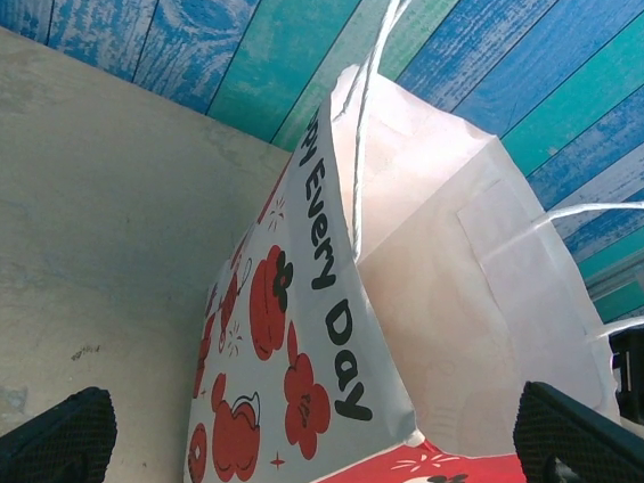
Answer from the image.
Prompt: How far away does the spot at (11, 105) sit from the point where this was shot (cm)?
Response: Approximately 42.0 cm.

Prompt: Quick one: depth of the spot at (83, 362) (cm)?
Response: Approximately 32.9 cm.

Prompt: Taking 20 cm as the threshold, is the spot at (367, 239) beyond it from the camera? Return a boolean.
Response: True

Prompt: Tell which is farther away: the spot at (270, 50) or the spot at (51, 171).
Response: Looks like the spot at (270, 50).

Prompt: Please report the distance between the lens and the spot at (422, 19). Give it in cm.
Response: The depth is 51.3 cm.

Prompt: Does the spot at (432, 50) lie beyond 110 cm of the camera? Return a boolean.
Response: False

